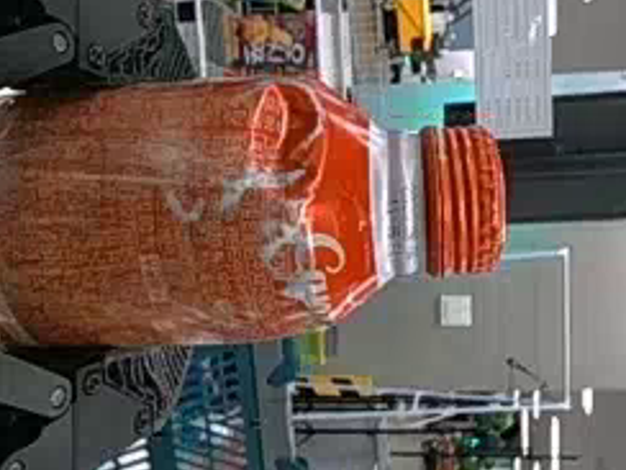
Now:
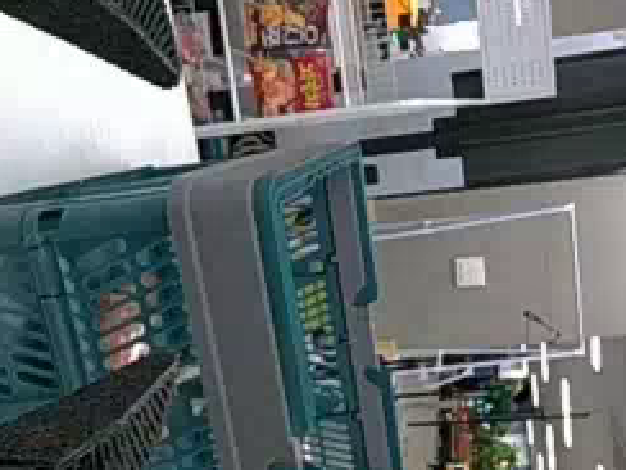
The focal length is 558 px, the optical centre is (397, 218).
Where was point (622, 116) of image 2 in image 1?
[621, 164]
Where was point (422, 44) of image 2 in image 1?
[434, 68]
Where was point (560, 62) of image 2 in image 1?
[560, 101]
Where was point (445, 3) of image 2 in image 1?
[459, 29]
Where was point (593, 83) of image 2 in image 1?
[596, 125]
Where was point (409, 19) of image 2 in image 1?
[422, 42]
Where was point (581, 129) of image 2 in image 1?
[577, 174]
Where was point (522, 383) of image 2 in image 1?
[512, 418]
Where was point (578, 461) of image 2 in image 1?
out of view
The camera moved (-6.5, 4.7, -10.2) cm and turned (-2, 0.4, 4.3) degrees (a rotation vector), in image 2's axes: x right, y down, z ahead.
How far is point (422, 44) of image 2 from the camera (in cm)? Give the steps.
Match in image 1: (434, 68)
Lens distortion: small
Corrected for the turn = (434, 68) rotated by (2, -0.4, -4.3) degrees = (418, 45)
Disparity in x = 418 − 422 = -4 px, too small to triangulate
Depth by eye ≈ 847.5 cm
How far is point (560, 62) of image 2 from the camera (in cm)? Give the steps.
Match in image 1: (560, 101)
Lens distortion: small
Corrected for the turn = (560, 101) rotated by (2, -0.4, -4.3) degrees = (547, 69)
Disparity in x = 547 − 560 = -13 px
Pixels from centre = 547 − 397 = 150 px
Depth = (focal length × move right − pixels from centre × move ahead) / disparity = (558 × (-6.5) − 150 × (-10.2)) / (-13) = (-3627 − (-1530)) / (-13) = -2097 / (-13) = 161.3 cm
